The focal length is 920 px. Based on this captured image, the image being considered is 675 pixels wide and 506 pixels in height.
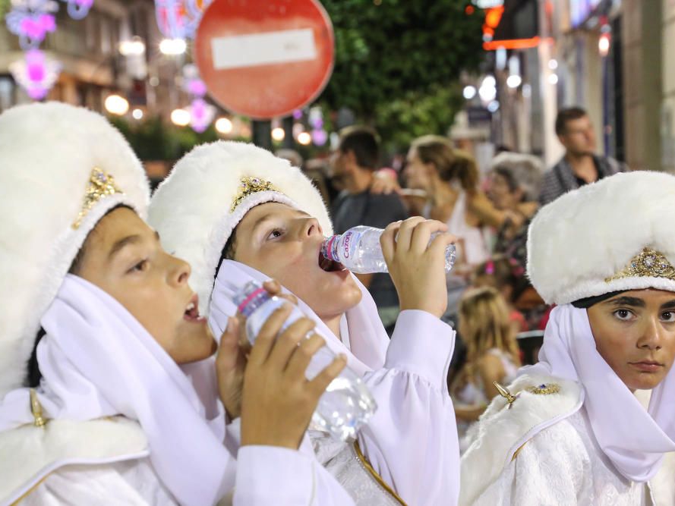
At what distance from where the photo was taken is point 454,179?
745cm

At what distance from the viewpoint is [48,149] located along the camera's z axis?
186 centimetres

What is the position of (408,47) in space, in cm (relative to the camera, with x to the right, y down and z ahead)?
(82, -238, 1059)

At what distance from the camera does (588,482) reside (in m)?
2.72

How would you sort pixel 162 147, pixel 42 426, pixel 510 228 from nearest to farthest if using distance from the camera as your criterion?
pixel 42 426 → pixel 510 228 → pixel 162 147

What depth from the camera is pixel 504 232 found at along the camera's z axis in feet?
22.4

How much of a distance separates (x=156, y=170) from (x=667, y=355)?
16.0 m

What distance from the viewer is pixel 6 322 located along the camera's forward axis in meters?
1.82

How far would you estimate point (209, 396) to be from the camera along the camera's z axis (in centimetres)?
204

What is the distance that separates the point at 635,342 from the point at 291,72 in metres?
2.81

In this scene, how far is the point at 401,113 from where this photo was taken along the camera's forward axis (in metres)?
21.9

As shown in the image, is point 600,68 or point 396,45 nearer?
point 396,45

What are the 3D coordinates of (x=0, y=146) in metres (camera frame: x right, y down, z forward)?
(-0.68, -0.22, 1.85)

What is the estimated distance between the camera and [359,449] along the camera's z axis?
217 cm

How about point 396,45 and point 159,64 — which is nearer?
point 396,45

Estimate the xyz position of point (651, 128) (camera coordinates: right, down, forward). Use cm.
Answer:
(325, -129, 949)

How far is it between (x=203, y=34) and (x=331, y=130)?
10.0 meters

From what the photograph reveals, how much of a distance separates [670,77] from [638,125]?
3.66ft

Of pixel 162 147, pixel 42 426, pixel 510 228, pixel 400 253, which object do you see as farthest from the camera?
pixel 162 147

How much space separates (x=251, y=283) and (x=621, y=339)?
4.61ft

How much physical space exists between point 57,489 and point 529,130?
23877 mm

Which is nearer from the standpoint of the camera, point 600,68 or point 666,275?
point 666,275

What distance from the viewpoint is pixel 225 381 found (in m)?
1.92
